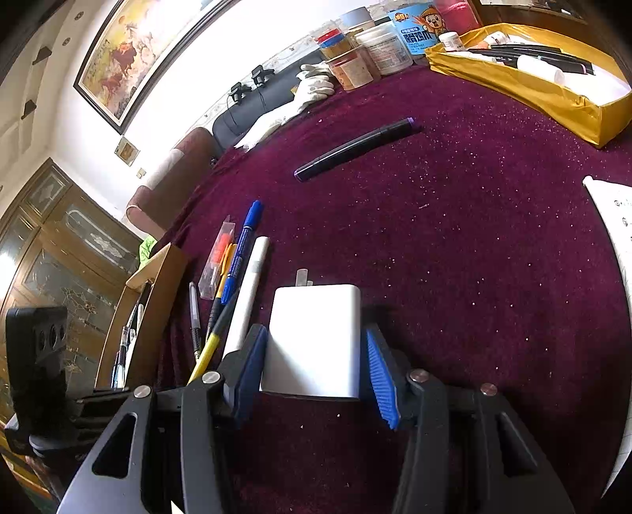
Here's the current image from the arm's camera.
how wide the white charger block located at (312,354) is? The true width of the white charger block located at (312,354) is 4 centimeters.
